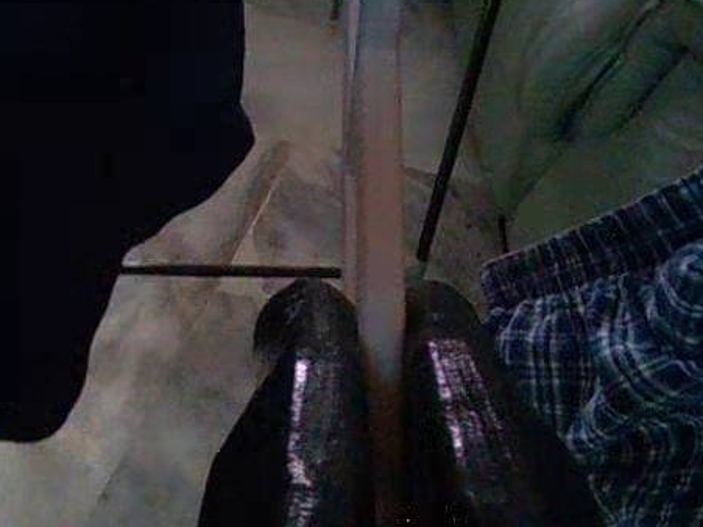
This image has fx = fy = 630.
i need the depth for the spot at pixel column 265, row 222
(Unit: inches)

34.9 in.

How far does the camera sit from the spot at pixel column 326, row 203 (inches)?

36.1 in.

What is the depth value of the spot at pixel column 485, row 392 (inches)?

2.6 in.

What is the depth value of the spot at pixel column 282, row 183 (inches)?

36.3 in.

Work out how far the spot at pixel column 373, row 147 is from the camera's viewpoint. (Unit: inches)

3.8 in.

From the spot at pixel column 265, row 222, how far is the spot at pixel column 326, row 203 (inches)?

3.7 in.

Which sits closer to the camera, the spot at pixel column 55, row 463 or the spot at pixel column 485, row 417, in this frame?

The spot at pixel column 485, row 417.

